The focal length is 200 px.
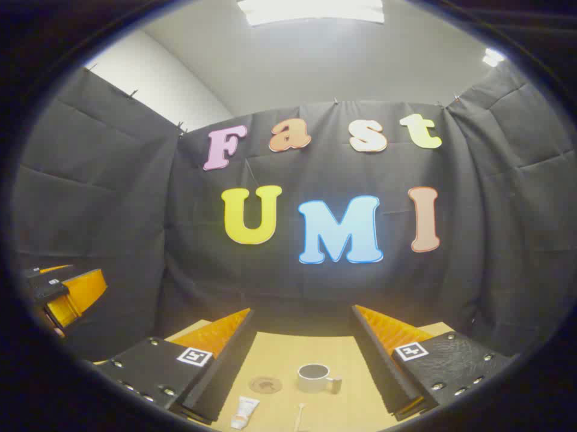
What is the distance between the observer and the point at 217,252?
2.812 feet

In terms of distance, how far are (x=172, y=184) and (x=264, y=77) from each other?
2.560 m

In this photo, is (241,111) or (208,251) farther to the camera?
(241,111)

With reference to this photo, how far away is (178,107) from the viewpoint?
1973mm

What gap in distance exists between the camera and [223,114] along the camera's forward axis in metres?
2.818

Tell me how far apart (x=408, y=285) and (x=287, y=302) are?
1.671 ft

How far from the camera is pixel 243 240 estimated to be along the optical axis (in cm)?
84.4

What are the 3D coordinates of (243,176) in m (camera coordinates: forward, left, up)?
(0.946, 0.233, 0.231)

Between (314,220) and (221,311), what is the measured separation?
65.6 centimetres

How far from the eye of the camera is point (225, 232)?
0.871m

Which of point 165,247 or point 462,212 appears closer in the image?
point 462,212

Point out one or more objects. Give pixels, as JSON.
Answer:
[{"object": "coaster", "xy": [265, 383]}, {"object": "black cloth wall", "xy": [94, 197]}, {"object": "pale ceiling", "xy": [328, 60]}]

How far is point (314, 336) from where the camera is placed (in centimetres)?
64.8

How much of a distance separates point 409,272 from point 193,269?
100.3 centimetres

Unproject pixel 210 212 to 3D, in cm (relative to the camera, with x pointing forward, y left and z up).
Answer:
(92.5, 40.0, 2.4)

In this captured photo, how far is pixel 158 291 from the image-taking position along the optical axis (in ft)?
2.699

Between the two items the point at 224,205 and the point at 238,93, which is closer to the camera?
the point at 224,205

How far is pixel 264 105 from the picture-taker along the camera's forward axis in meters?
2.838
